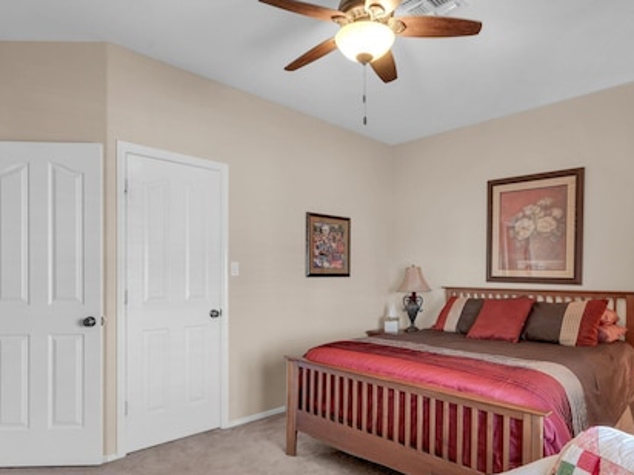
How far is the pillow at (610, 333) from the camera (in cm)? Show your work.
Opposite edges: (598, 333), (625, 333)
Real span ≈ 19.4 cm
Span in pixels = 625 - 598 = 27 px
Focal length ≈ 460 px
Distance from the camera = focal length × real span / span in pixels = 460 × 19.4 / 27 = 330.5 cm
